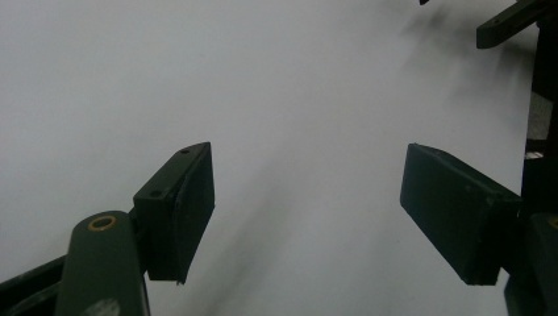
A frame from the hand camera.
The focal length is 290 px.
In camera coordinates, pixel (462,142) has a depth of 9 inches.
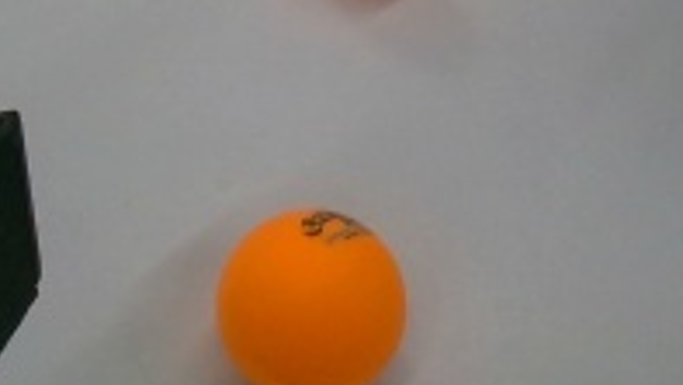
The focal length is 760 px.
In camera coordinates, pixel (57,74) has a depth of 8 inches.
